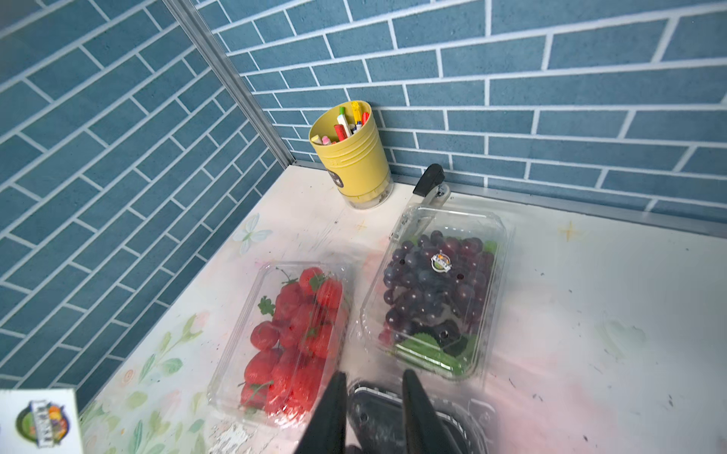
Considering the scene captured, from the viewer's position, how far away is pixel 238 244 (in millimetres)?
607

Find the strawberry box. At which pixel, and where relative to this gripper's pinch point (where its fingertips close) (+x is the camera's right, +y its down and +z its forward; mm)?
(290, 338), offset (-107, 84, 262)

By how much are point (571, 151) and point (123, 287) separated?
2.736 ft

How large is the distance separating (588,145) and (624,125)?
38 millimetres

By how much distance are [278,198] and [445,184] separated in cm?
41.4

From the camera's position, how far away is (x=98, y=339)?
51.8 centimetres

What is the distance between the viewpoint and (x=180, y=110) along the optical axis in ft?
1.781

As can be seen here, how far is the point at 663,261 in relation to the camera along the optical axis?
1.010 feet

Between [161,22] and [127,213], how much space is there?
35.1cm

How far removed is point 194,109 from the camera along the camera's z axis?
563 mm

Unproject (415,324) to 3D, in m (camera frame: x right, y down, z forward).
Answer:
(0.054, 0.092, 0.281)

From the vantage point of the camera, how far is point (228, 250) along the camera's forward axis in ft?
1.994

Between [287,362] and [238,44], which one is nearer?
[287,362]

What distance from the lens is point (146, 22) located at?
1.557 ft

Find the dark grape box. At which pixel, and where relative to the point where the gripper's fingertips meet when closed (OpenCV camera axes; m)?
(436, 290), offset (0.081, 0.010, 0.202)

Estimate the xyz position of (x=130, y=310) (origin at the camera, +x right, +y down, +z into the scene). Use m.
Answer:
(-0.512, 0.151, 0.551)

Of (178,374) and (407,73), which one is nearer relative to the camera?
(407,73)

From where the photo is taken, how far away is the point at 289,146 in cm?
72.9

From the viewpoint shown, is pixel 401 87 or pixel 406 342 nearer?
pixel 406 342
